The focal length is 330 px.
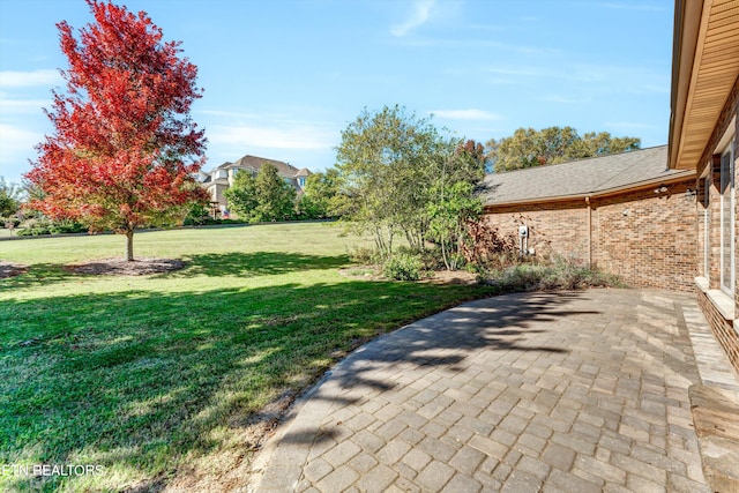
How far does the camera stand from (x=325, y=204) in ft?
48.9

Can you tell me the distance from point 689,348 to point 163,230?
107 ft

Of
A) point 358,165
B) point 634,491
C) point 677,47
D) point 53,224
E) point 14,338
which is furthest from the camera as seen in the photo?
point 53,224

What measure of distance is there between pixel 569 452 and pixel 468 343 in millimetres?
2311

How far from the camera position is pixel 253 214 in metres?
34.7

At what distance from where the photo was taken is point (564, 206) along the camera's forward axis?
11.4 m

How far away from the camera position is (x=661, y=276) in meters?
8.78

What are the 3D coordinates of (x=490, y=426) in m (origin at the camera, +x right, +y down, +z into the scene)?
(0.96, 1.44, 2.65)

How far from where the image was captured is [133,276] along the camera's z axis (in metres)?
10.8

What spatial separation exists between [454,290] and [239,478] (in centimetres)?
719

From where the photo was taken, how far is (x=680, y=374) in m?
3.67

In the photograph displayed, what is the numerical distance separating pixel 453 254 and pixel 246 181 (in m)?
28.5

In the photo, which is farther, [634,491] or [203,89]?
[203,89]

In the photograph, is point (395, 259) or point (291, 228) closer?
point (395, 259)

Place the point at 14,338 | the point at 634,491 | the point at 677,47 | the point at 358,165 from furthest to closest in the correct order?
the point at 358,165 > the point at 14,338 > the point at 677,47 > the point at 634,491

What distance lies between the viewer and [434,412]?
9.36 feet

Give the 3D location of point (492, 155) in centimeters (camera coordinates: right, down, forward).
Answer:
(1597, -1185, 4300)

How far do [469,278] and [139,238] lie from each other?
72.8ft

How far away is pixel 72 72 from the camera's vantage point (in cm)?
1087

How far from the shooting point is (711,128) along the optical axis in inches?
201

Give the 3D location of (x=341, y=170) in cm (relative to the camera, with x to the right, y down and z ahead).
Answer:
(-108, -290, 1259)

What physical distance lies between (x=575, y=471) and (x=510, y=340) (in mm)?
2727
